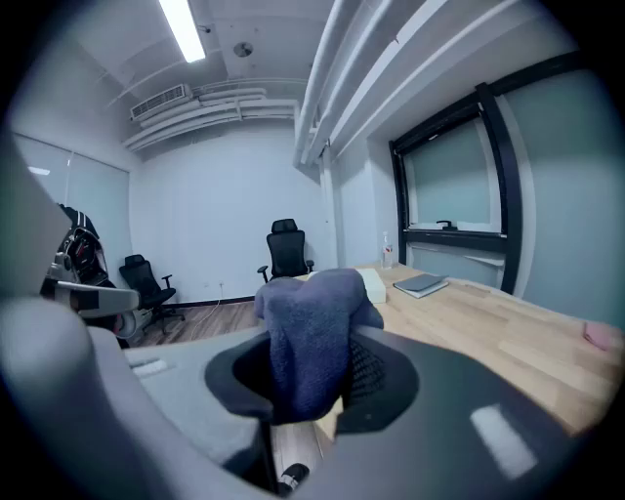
### Roughly how far is the point at [283, 352] from the cloth @ [310, 336] in the actual scene? Report lengths in m. Leave out the unit.
0.017

### Work out how far the cloth @ [310, 336] is from the camera's viewpoint. Report lengths in m. Leave out the unit.
0.072

### Please tell me the depth of the point at [187, 323] as seen from the camera. Report lengths in m. Leave out the unit.
1.502

### From where this photo was taken, how far away is the point at [237, 222]? Report lengths in m. Leave out the unit.
2.008

### Find the depth of the point at [273, 205]. Report lengths in m. Leave out the unit.
2.098

### what is distance of the point at [283, 352] to the camera
Report lengths in m. Leave out the unit.
0.069

